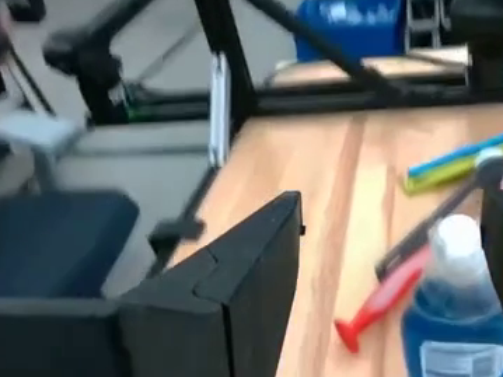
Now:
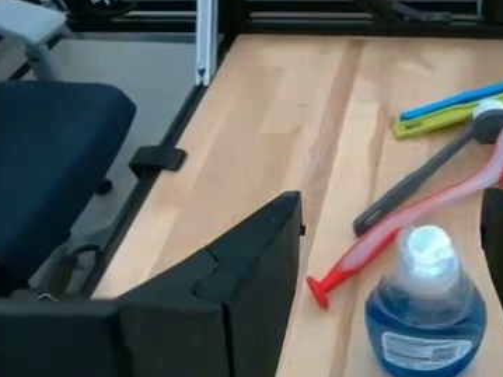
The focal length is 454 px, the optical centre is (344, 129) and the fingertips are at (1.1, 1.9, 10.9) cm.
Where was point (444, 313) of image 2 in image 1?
[480, 304]
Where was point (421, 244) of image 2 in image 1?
[449, 231]
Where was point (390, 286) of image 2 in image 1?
[426, 284]
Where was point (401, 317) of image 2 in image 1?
[439, 315]
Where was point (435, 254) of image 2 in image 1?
[465, 237]
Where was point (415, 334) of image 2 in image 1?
[453, 337]
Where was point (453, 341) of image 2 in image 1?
[490, 346]
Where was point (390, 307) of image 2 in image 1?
[427, 308]
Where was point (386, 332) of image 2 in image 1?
[424, 342]
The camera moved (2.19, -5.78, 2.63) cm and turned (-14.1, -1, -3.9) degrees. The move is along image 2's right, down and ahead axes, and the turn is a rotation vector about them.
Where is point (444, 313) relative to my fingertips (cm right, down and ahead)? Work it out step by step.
Same point in image 1: (480, 304)
Lens distortion: small
Corrected for the turn = (480, 304) rotated by (14.1, 1, 3.9) degrees = (472, 194)
Disparity in y = 194 - 313 = -119 px
Pixels from centre = 194 - 129 = 65 px
Depth = (focal length · move down - pixels from centre · move ahead) / disparity = (454 · (-5.78) - 65 · 2.63) / (-119) = (-2624.12 - 170.95) / (-119) = -2795.07 / (-119) = 23.5 cm
Right of the camera = (x - centre x) · depth / focal length = (444 - 344) · 23.5 / 454 = 5.2 cm
Down from the camera = (y - centre y) · depth / focal length = (313 - 129) · 23.5 / 454 = 9.5 cm
Offset = (right, down, depth) - fingertips = (5.2, 9.5, 23.5) - (1.1, 1.9, 10.9) = (4.1, 7.6, 12.6) cm
Between the fingers? no
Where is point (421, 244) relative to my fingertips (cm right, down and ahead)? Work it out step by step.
Same point in image 1: (449, 231)
Lens distortion: small
Corrected for the turn = (449, 231) rotated by (14.1, 1, 3.9) degrees = (451, 125)
Disparity in y = 125 - 244 = -119 px
Pixels from centre = 125 - 129 = -4 px
Depth = (focal length · move down - pixels from centre · move ahead) / disparity = (454 · (-5.78) - (-4) · 2.63) / (-119) = (-2624.12 - (-10.52)) / (-119) = -2613.6 / (-119) = 22.0 cm
Right of the camera = (x - centre x) · depth / focal length = (421 - 344) · 22.0 / 454 = 3.7 cm
Down from the camera = (y - centre y) · depth / focal length = (244 - 129) · 22.0 / 454 = 5.6 cm
Offset = (right, down, depth) - fingertips = (3.7, 5.6, 22.0) - (1.1, 1.9, 10.9) = (2.6, 3.7, 11.1) cm
Between the fingers? no
